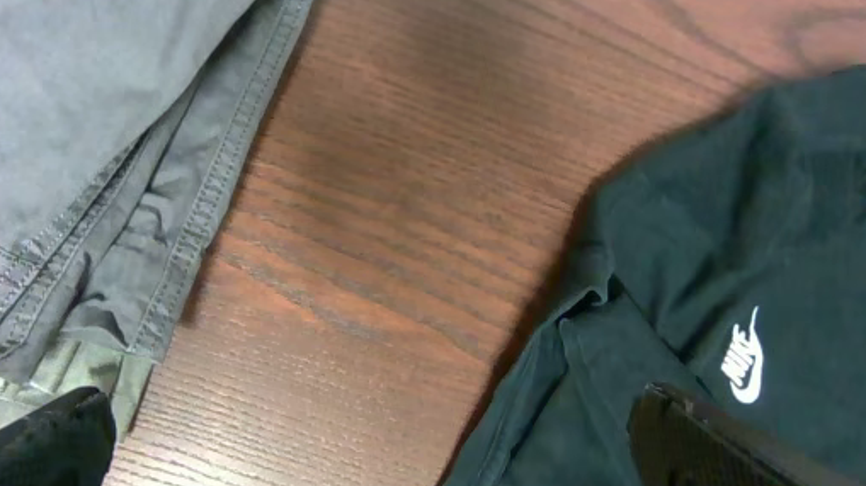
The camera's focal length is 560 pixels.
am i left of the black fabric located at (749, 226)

yep

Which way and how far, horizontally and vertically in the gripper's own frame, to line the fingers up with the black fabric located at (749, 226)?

right by 20.3 centimeters, down by 6.1 centimeters

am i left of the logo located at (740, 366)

yep

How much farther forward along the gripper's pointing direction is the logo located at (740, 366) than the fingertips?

~15.4 centimeters

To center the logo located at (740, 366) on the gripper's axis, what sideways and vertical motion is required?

right by 19.3 centimeters, down by 12.3 centimeters

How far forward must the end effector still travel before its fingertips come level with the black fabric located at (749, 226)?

~19.5 centimeters

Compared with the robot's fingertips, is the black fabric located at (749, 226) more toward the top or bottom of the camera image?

top

